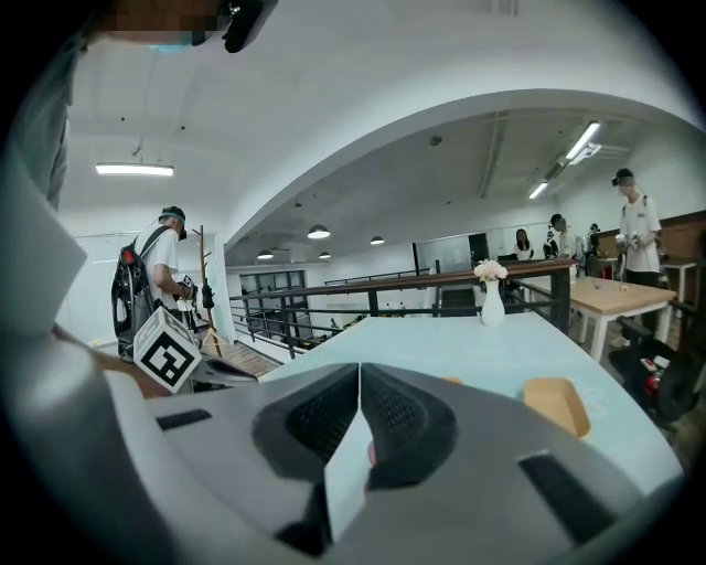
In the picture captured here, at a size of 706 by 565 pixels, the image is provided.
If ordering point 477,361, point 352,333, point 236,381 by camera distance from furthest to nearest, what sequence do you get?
point 352,333
point 477,361
point 236,381

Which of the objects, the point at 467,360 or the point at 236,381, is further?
the point at 467,360

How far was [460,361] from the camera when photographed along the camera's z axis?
434mm

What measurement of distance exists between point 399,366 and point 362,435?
0.847 feet

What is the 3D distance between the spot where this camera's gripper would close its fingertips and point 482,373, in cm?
45.8

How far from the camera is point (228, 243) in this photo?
2.946 meters

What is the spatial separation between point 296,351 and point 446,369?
2015mm

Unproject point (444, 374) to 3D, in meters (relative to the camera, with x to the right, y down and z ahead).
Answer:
(0.233, 0.257, 0.395)

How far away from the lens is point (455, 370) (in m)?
0.400

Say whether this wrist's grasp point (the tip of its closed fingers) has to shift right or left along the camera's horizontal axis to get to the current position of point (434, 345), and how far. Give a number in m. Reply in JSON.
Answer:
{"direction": "right", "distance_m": 0.288}

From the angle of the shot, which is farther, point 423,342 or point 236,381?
point 423,342

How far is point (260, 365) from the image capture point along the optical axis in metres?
2.028

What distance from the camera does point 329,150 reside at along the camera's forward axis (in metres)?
1.259

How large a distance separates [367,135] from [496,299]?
55.31 inches

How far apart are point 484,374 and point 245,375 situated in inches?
21.26

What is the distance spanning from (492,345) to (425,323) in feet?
1.242

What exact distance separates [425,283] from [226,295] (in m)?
3.689

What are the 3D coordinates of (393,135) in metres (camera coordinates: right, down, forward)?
(0.269, -1.152, 1.057)

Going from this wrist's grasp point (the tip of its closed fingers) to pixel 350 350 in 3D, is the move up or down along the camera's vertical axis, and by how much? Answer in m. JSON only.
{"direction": "down", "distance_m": 0.228}

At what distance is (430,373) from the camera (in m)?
0.413

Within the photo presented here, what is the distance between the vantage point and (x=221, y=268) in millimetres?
2860

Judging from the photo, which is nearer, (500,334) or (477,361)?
(477,361)

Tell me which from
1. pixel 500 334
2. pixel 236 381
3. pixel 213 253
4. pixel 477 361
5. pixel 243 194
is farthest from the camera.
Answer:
pixel 213 253

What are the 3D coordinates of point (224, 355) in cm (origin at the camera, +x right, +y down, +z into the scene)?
(-239.2, 133.1, 234.9)

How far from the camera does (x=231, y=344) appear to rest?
2874 millimetres

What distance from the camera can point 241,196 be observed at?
2.438m

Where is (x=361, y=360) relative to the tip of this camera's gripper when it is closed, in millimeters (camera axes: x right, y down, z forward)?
(15, 225, 447)
